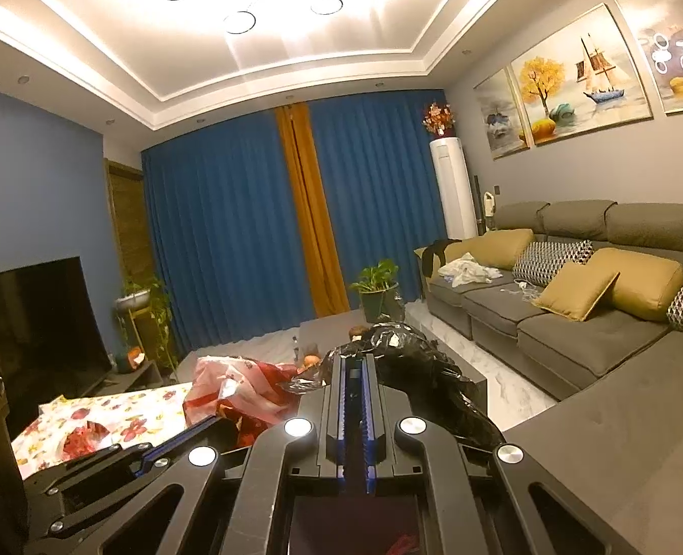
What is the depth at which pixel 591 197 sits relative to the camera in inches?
63.42

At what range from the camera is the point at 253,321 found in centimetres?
327.7

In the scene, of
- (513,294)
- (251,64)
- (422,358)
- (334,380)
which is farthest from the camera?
(251,64)

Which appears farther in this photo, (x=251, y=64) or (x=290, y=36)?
(x=251, y=64)

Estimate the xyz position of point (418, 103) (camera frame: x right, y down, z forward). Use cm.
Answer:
(88.1, -205.4, 319.5)

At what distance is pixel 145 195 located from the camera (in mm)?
3001

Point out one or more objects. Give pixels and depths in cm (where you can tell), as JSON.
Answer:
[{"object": "red-and-white bag", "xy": [238, 390], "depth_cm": 16.8}, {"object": "crumpled black plastic bag", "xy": [405, 359], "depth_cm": 13.4}, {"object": "TV", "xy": [26, 324]}, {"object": "bin", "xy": [304, 531]}, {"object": "grey sofa", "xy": [608, 324], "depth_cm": 100.9}]

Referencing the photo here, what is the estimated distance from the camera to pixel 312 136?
10.329 ft

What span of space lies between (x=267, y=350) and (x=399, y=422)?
2.92m

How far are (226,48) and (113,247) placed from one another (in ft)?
6.45

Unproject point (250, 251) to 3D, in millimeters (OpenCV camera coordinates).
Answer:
(-965, -280, 3216)

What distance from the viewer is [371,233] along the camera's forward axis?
3313mm

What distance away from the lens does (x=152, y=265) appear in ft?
9.95

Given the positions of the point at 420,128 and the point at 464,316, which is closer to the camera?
the point at 464,316

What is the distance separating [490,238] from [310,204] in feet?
5.99

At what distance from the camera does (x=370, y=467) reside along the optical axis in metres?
0.07

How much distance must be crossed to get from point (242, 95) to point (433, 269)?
8.250 ft

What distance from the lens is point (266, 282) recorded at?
10.705 feet
